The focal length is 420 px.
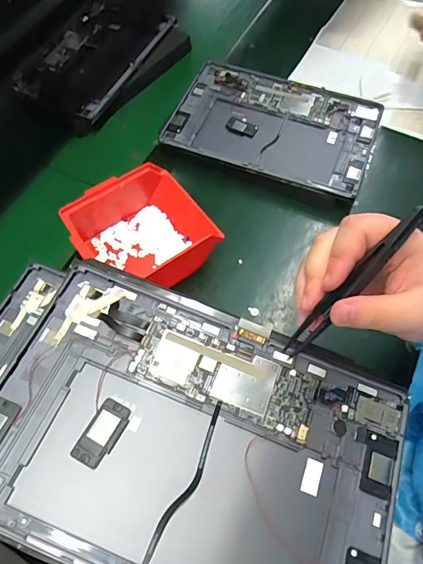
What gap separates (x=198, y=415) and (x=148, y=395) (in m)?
0.035

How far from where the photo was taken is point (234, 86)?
0.567 m

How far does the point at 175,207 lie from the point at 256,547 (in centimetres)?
34.7

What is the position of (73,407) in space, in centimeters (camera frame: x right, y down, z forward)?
(-8.8, 8.0, 26.5)

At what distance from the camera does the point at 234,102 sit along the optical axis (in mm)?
560

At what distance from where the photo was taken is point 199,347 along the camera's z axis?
29.1 centimetres

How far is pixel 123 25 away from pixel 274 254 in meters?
0.452

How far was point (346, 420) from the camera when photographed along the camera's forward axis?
279 mm

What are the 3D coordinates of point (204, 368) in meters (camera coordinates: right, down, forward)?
(-0.005, 0.059, 0.285)

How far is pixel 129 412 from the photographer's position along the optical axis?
267 millimetres

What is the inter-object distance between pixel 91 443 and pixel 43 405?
40 millimetres

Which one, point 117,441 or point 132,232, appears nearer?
point 117,441

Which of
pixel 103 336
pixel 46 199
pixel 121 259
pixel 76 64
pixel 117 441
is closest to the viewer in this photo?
pixel 117 441

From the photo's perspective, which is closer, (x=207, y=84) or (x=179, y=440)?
(x=179, y=440)

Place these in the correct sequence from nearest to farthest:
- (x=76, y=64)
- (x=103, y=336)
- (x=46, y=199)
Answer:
(x=103, y=336), (x=46, y=199), (x=76, y=64)

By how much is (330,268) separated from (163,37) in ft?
1.805

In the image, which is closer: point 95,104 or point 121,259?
point 121,259

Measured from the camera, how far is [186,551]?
0.235 metres

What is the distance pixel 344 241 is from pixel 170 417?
6.04 inches

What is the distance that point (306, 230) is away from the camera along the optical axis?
50.3cm

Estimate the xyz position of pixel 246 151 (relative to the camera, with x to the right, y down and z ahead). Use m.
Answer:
(0.044, -0.163, 0.528)

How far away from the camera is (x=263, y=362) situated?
0.290 metres

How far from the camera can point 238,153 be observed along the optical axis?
0.530 meters
